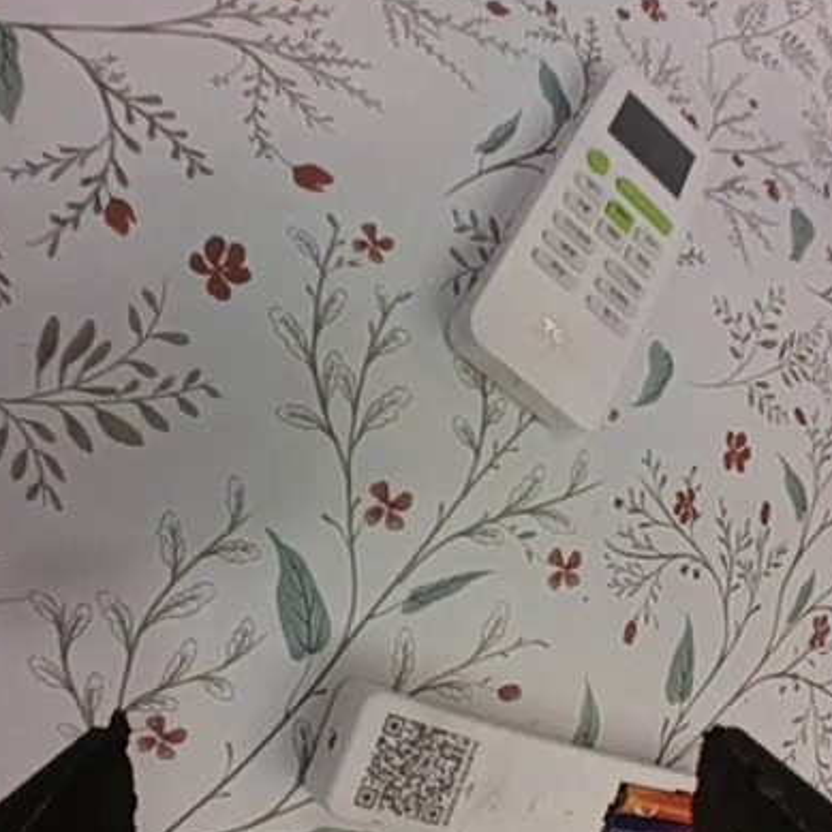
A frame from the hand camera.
> Is the target, the face-down remote near (537, 768), left or right of where the fingers are?
right
> Is the target, the batteries near (653, 818), left or right of where the fingers are?
right
> From the tips of the fingers, how far forward along the approach axis is the face-down remote near (537, 768)?
62 millimetres
> Is the batteries near (653, 818) beyond where the jaws end up after a 40 millimetres advance along their pointing direction?
yep
> the depth at the QR-code sticker near (416, 768)?
173 millimetres
